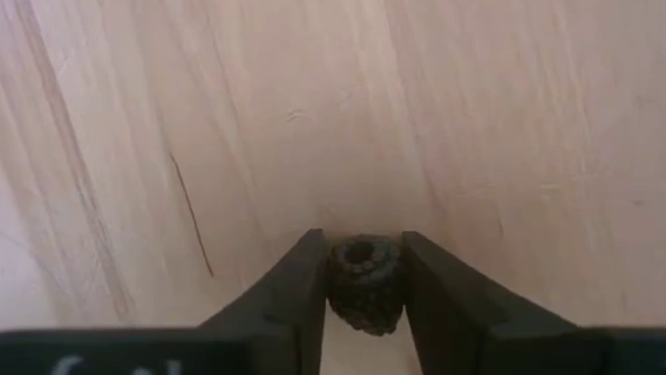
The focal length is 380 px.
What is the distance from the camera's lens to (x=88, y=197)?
4.19 inches

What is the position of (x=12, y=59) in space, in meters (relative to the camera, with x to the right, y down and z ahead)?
(-0.088, -0.035, 0.102)

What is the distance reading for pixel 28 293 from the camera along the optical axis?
112mm

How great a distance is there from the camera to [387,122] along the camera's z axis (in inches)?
3.92

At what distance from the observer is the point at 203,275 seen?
10.8 cm

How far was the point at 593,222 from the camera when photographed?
0.101 m

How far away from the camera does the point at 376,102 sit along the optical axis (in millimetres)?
99

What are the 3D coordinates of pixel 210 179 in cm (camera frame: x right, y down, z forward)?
(-3.4, -0.2, 10.4)

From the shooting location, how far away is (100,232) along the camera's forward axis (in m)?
0.108

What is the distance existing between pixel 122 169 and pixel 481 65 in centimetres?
10.1

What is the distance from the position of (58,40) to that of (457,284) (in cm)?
11.7

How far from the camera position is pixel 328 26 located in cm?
9.7

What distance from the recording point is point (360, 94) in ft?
0.325

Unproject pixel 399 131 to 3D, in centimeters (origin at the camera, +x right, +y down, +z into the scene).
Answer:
(1.7, -1.5, 10.0)

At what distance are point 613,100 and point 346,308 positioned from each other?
0.283ft

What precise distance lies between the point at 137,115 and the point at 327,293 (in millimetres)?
70

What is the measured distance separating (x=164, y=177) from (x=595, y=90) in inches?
4.59

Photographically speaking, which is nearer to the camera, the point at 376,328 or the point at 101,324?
the point at 376,328
